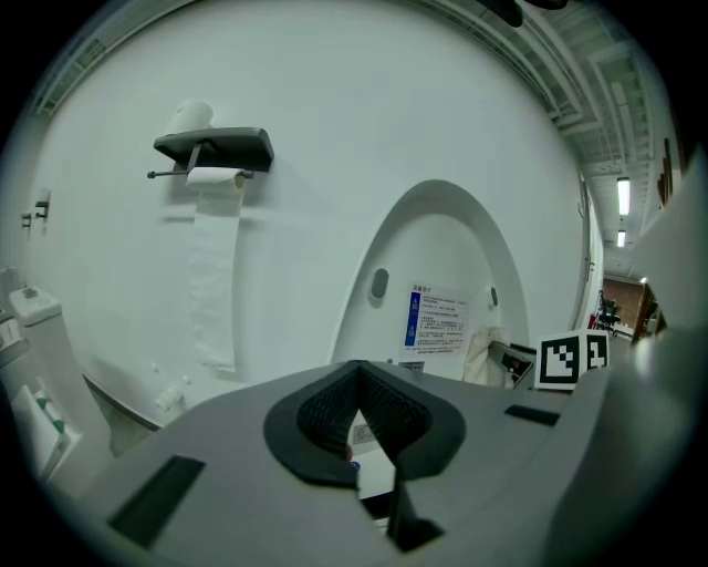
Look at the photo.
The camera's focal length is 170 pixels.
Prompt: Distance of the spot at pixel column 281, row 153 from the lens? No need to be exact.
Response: 31 cm.

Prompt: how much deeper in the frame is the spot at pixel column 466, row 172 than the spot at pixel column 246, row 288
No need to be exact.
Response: 7 cm.

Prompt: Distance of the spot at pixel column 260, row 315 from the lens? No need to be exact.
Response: 35 cm.

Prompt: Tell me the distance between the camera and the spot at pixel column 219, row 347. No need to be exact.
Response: 28 cm.

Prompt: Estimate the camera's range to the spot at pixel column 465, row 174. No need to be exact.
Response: 41 cm.

